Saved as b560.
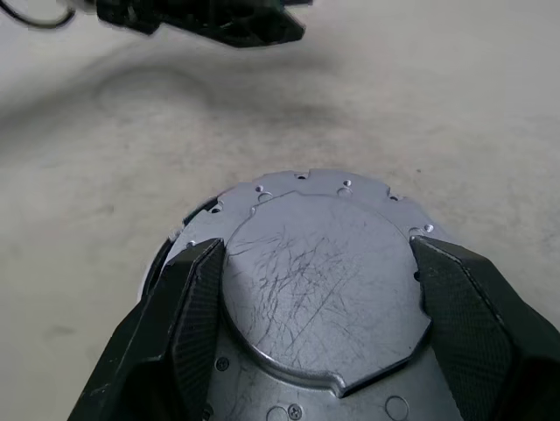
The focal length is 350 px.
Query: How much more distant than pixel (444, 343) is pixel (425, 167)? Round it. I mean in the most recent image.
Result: Pixel (425, 167) is 10 centimetres farther back.
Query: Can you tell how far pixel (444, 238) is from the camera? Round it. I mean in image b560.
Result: I'd say 11 centimetres.
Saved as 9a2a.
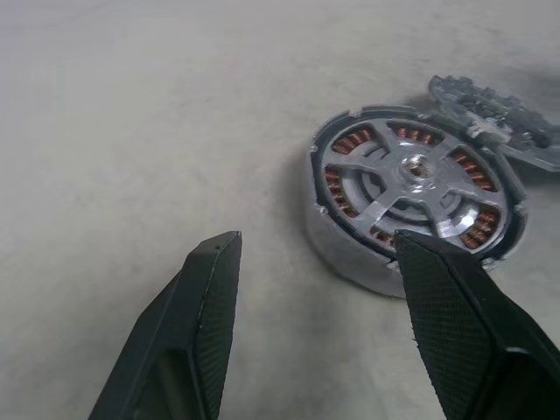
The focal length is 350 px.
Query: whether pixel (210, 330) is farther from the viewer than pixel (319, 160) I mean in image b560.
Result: Nope.
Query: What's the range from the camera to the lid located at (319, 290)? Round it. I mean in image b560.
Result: About 9 centimetres from the camera.
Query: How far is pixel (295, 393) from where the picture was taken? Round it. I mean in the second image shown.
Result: Roughly 12 centimetres.
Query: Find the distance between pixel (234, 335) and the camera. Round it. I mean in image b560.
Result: Somewhere near 9 centimetres.
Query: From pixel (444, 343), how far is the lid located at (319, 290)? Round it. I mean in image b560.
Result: About 3 centimetres, straight-line.
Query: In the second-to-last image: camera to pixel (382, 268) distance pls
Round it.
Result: Around 10 centimetres.
